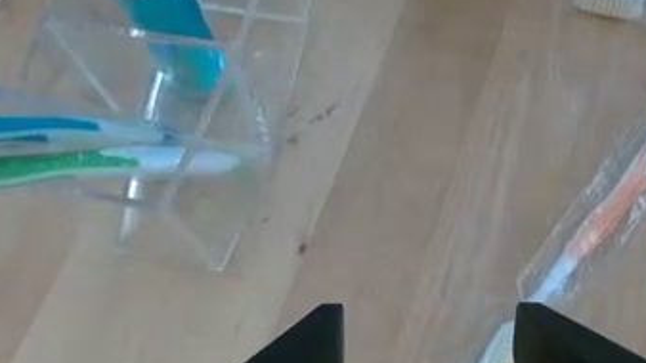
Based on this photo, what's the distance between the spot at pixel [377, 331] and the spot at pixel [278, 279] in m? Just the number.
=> 0.045
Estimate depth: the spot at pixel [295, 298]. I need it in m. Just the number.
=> 0.248
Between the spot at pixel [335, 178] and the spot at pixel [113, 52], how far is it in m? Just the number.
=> 0.123
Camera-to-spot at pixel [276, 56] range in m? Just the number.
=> 0.292
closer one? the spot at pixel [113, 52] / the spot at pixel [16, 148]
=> spot at pixel [16, 148]
